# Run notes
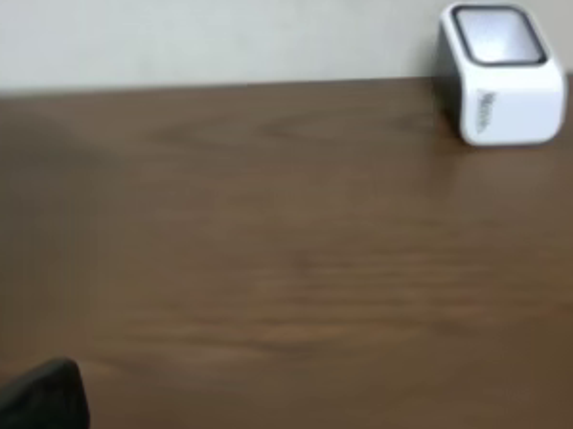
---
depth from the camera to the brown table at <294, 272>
0.378m.
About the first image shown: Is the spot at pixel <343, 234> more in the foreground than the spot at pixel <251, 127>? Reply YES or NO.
YES.
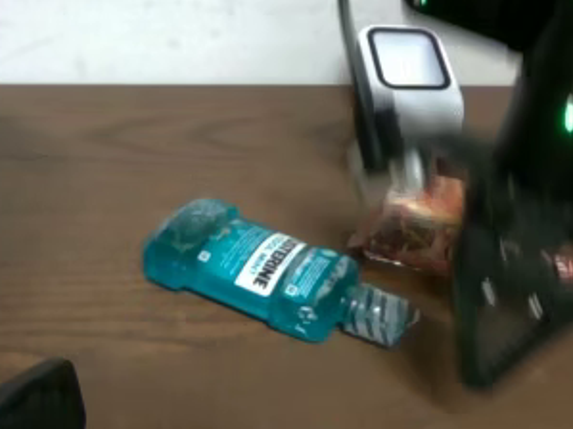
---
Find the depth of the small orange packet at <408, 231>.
0.472m.
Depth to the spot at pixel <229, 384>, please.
0.379m.
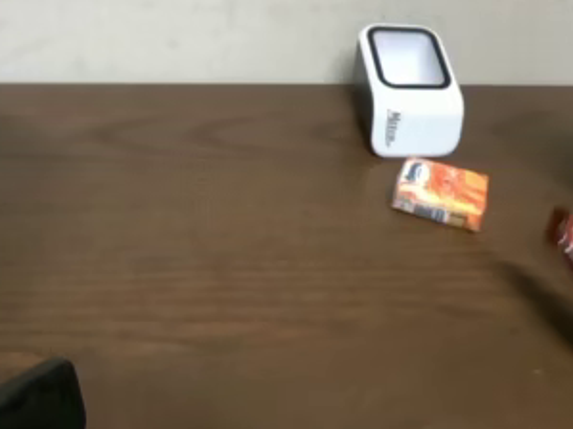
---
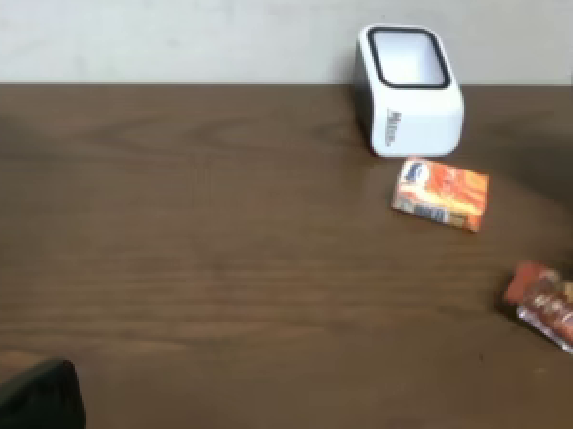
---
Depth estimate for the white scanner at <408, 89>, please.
0.548m.
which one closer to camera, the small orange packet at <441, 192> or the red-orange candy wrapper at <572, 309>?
The red-orange candy wrapper.
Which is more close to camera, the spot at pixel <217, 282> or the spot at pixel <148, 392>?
The spot at pixel <148, 392>.
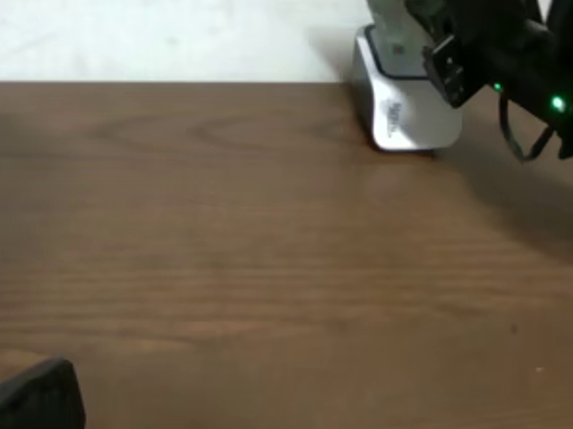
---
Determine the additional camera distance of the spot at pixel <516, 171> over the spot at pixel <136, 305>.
0.152m.
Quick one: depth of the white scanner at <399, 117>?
0.554m.
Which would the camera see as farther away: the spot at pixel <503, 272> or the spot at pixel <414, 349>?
The spot at pixel <503, 272>.
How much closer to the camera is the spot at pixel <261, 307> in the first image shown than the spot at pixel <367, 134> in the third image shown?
0.245m.
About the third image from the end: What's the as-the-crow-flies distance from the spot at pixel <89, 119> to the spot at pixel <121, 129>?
0.033m.
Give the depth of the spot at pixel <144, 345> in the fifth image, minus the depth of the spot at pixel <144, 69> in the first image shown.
-0.196m.
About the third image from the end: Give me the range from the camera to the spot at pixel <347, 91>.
0.677m.
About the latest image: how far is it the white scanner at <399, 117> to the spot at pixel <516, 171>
0.131m.
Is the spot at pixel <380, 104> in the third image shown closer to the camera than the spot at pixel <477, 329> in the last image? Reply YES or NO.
NO.
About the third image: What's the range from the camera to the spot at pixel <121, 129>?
0.585m.
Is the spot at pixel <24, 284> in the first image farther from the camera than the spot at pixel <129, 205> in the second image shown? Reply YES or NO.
NO.
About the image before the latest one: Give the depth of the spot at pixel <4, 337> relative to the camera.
0.397m.
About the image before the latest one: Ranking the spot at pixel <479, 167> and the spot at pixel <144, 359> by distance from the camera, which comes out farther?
The spot at pixel <479, 167>.
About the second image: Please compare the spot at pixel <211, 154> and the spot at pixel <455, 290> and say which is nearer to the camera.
The spot at pixel <455, 290>.
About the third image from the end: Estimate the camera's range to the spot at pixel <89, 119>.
0.593m.
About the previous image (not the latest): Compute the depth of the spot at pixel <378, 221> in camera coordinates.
0.504m.
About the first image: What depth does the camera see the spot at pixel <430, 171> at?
0.468m.
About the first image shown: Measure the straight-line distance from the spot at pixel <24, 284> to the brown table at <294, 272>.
0.153m.
